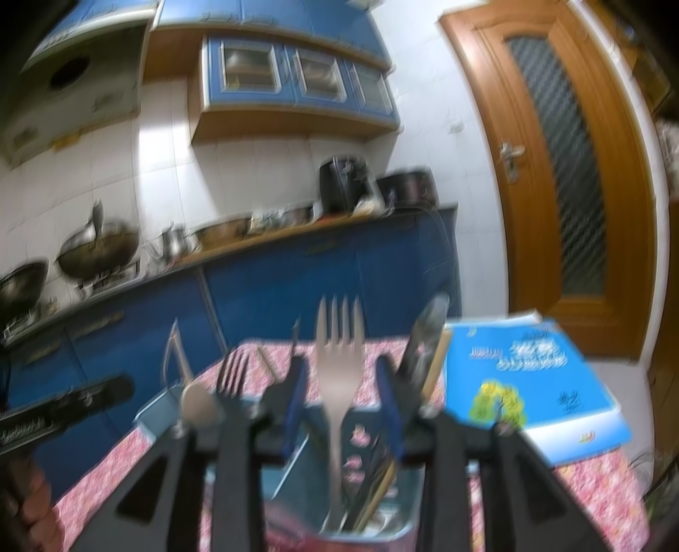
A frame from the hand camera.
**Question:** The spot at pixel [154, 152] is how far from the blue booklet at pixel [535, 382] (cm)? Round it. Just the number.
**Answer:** 134

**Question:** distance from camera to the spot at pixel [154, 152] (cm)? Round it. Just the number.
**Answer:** 76

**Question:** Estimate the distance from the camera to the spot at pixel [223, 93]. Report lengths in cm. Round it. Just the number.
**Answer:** 65

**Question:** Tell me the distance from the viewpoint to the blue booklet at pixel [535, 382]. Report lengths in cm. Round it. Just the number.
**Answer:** 22

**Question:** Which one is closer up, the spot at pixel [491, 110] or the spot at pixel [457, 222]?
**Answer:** spot at pixel [491, 110]

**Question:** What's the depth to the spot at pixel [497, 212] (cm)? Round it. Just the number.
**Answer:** 109

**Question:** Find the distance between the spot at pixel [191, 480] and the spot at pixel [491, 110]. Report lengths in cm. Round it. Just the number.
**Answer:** 136

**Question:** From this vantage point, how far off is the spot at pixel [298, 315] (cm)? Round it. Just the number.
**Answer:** 72

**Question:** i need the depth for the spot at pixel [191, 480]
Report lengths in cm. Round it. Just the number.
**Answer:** 5

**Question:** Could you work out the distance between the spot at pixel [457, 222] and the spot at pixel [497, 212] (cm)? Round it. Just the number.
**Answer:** 24

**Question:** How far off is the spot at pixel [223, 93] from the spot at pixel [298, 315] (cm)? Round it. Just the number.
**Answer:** 83

